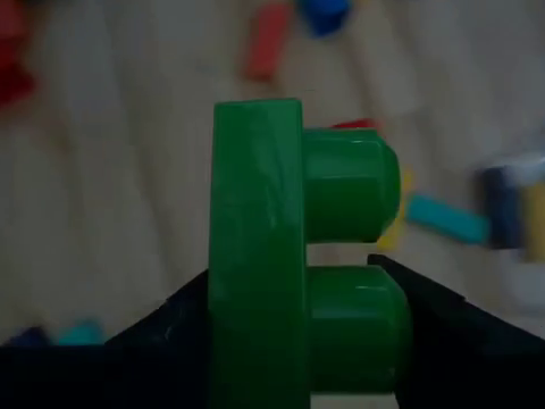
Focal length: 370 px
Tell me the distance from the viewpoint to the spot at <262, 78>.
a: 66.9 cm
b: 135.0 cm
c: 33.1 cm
c
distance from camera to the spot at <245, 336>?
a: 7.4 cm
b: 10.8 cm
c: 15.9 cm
a
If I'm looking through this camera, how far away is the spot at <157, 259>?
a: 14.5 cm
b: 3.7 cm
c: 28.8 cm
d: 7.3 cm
c
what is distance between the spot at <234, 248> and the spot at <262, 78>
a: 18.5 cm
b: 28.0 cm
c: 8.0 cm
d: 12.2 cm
b
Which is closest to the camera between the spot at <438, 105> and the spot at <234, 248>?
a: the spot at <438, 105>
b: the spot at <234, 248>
b
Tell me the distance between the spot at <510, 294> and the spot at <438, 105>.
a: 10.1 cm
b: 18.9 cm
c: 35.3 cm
b
